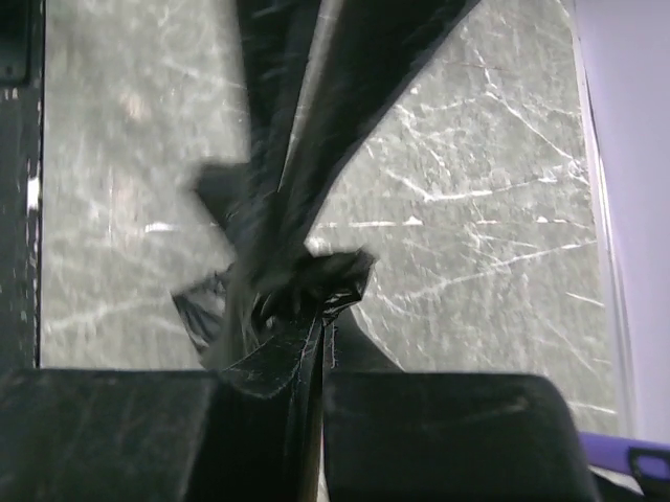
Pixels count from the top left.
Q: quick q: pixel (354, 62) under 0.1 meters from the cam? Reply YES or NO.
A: YES
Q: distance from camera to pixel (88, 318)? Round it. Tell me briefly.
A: About 0.43 meters from the camera.
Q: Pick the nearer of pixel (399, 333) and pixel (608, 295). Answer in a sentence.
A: Pixel (399, 333) is closer to the camera.
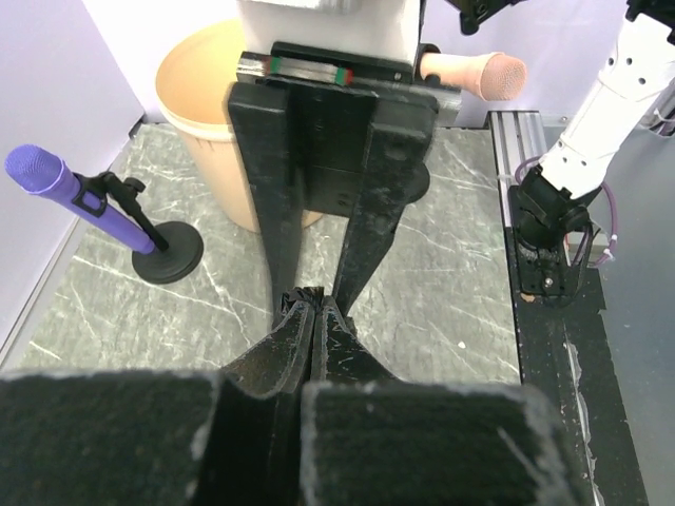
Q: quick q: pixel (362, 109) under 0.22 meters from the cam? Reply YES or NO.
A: YES
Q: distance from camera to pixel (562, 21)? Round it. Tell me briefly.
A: About 0.64 meters from the camera.
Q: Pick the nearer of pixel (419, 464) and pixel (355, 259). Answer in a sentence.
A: Pixel (419, 464) is closer to the camera.
